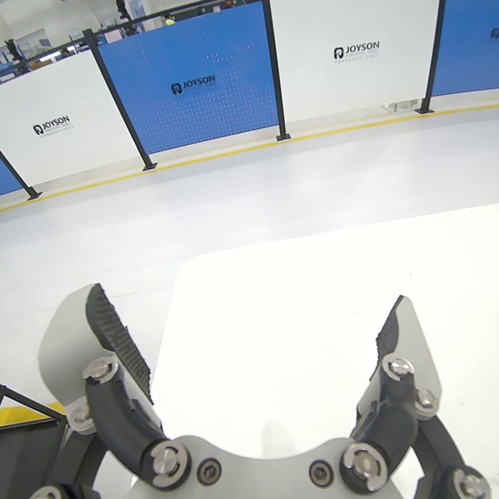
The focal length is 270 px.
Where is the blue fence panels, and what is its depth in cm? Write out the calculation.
Position in the image: (193, 88)
Edges: (120, 102), (270, 60)
Span in the image = √((270 − 120)² + (102 − 60)²) = 156 px
True span ≈ 135.9 cm
Distance = focal length × true span ÷ span in the image = 270 × 135.9 ÷ 156 = 235.2 cm
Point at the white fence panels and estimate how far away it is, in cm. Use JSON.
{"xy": [355, 50], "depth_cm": 212.7}
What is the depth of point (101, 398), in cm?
7.2
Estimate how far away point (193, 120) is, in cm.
244.7
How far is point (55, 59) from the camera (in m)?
1.96
